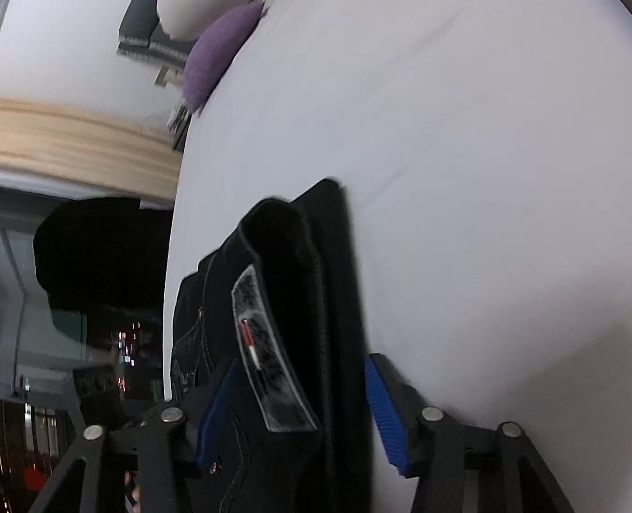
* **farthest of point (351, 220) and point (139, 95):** point (139, 95)
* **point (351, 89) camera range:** 19.9 centimetres
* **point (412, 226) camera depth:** 13.4 centimetres
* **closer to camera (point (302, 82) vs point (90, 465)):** point (90, 465)
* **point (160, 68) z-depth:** 136.6 centimetres
